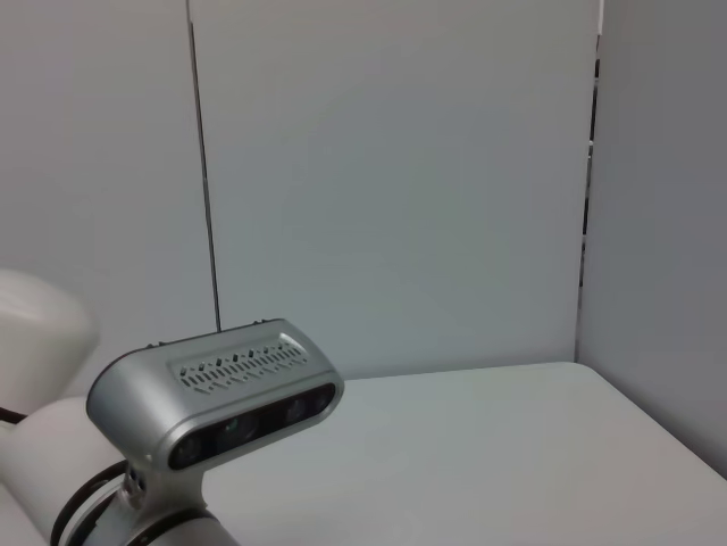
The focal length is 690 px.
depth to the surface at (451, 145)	0.687 metres
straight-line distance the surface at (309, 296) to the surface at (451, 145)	0.210 metres
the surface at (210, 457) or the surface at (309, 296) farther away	the surface at (309, 296)
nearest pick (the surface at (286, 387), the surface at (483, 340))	the surface at (286, 387)
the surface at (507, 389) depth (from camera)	0.703 metres
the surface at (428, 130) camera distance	0.678 metres
